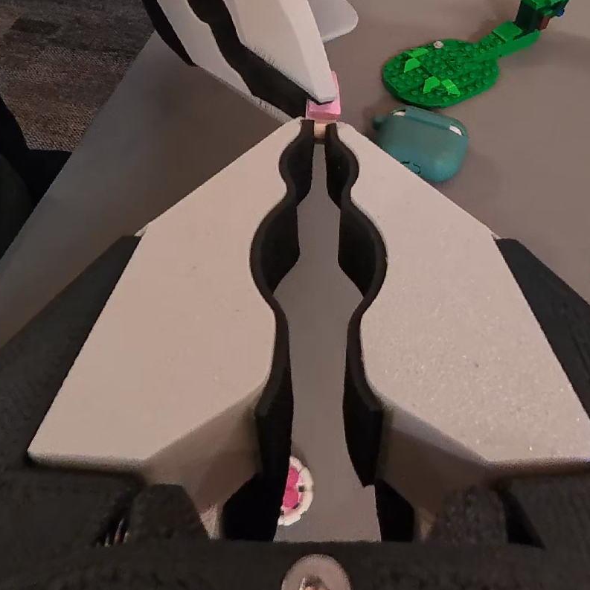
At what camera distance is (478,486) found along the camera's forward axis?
0.07 m

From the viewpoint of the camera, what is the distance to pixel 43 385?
0.255 ft

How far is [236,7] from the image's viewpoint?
0.470ft

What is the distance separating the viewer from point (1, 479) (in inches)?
2.73

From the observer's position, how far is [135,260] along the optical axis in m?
0.09

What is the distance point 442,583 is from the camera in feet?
0.18

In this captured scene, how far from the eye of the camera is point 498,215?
0.37 m

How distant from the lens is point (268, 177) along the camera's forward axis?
109 millimetres
